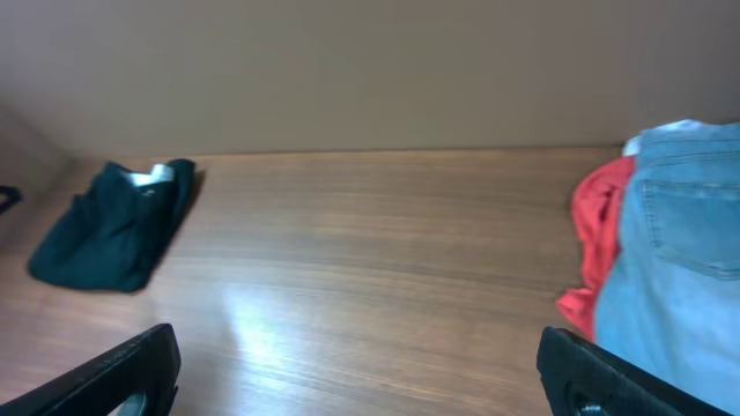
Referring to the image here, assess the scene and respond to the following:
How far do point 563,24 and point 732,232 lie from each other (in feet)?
0.956

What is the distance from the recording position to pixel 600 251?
449mm

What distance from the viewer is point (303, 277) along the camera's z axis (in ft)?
1.826

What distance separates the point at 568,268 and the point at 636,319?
0.100m

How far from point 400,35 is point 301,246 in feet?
1.107

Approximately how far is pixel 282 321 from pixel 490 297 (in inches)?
11.09

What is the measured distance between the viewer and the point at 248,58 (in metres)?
0.554

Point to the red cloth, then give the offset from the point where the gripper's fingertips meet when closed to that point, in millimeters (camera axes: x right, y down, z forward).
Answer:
[601,254], offset (282, 23, 350)

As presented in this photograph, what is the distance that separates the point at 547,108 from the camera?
1.691 feet

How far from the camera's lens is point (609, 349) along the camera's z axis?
1.216 ft

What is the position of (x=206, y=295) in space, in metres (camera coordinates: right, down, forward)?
(-0.250, 0.138, 0.585)

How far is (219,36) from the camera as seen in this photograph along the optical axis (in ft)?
1.738

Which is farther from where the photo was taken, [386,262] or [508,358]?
[386,262]

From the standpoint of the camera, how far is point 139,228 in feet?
2.143

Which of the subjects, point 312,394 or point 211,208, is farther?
point 211,208

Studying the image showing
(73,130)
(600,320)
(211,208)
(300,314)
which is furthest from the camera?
(73,130)

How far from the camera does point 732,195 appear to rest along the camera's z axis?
0.421 m

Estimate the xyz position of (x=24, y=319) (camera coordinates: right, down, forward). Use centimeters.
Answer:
(-60.8, 20.1, 66.1)
